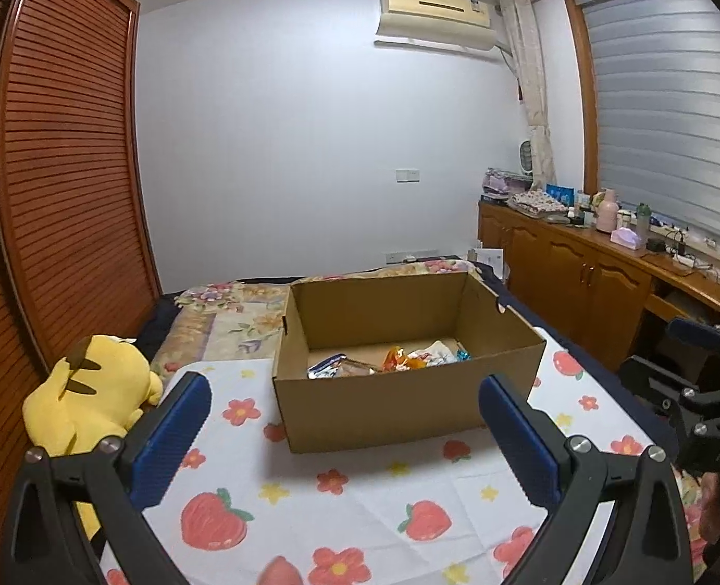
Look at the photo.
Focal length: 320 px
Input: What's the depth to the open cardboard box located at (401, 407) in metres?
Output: 0.32 meters.
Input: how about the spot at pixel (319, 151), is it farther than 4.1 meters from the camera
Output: Nope
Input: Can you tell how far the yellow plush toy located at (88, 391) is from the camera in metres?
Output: 0.47 meters or so.
